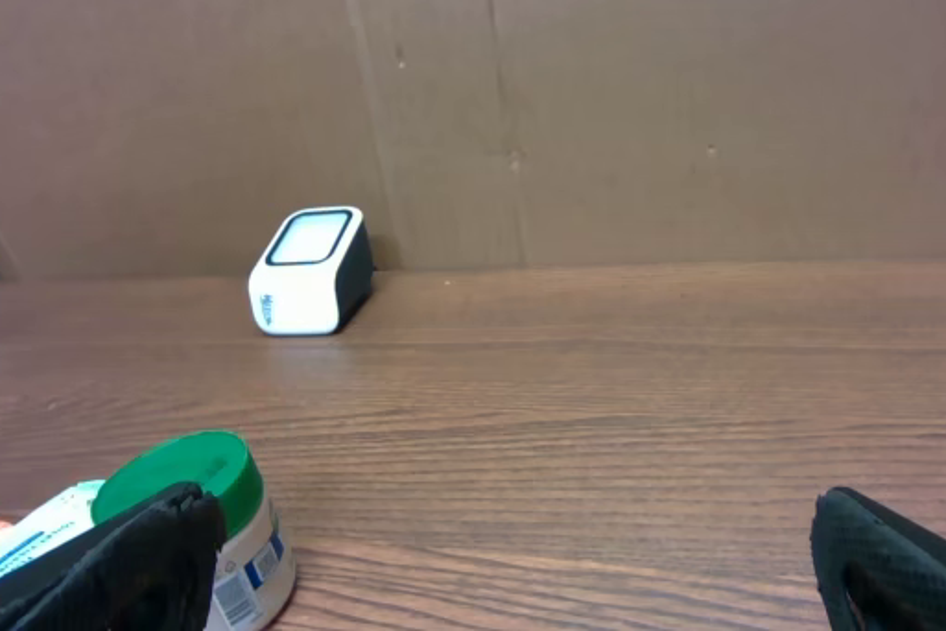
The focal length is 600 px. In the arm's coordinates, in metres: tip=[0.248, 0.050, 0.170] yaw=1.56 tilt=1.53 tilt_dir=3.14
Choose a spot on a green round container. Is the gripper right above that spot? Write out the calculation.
Green round container: pixel (207, 458)
Going straight down, the gripper lands: below the picture
Offset right in the picture ~ -0.164 m
Offset up in the picture ~ 0.142 m
Picture right, in the arm's axes = (cos(yaw), sin(yaw)) = (cos(1.56), sin(1.56)) = (0.011, 1.000)
Picture up, in the arm's axes = (-sin(yaw), cos(yaw)) = (-1.000, 0.011)
Move = offset right * picture right + offset up * picture up = -0.164 * (0.011, 1.000) + 0.142 * (-1.000, 0.011) = (-0.144, -0.162) m
Target = tip + move = (0.248, 0.050) + (-0.144, -0.162) = (0.104, -0.112) m
Distance to move = sqrt((-0.144)**2 + (-0.162)**2) = 0.217 m
Lined up (within 0.02 m)? 0.217 >= 0.02, so no
